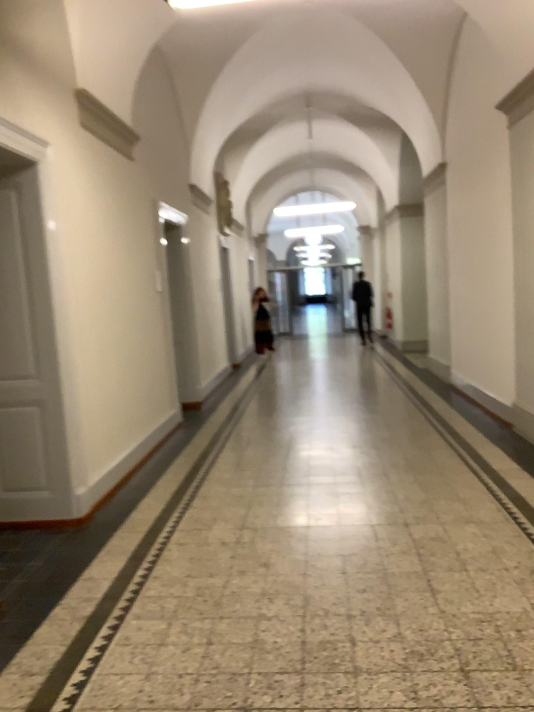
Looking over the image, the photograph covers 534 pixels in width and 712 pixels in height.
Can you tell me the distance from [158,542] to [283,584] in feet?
3.10

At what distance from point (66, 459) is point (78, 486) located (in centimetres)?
23

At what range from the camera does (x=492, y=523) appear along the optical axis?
3.54 m

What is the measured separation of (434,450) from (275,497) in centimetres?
158

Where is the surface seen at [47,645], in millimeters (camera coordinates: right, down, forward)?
(-944, 1246, 2555)

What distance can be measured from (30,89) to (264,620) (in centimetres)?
333

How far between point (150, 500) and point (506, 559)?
2.38 meters

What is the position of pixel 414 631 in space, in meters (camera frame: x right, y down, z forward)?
(0.61, 1.16, 2.49)

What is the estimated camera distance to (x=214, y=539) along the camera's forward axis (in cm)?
353

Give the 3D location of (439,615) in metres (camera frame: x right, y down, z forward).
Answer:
(0.75, 1.14, 2.61)

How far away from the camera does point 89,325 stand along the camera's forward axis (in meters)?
4.44

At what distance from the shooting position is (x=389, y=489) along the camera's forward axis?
4.20 m

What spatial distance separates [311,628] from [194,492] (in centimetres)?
197

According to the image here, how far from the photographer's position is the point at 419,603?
2.70 meters

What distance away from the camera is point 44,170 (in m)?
3.74

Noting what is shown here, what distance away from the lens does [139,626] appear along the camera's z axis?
8.74 feet

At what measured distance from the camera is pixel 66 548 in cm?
357

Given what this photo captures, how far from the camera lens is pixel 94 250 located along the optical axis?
458 centimetres
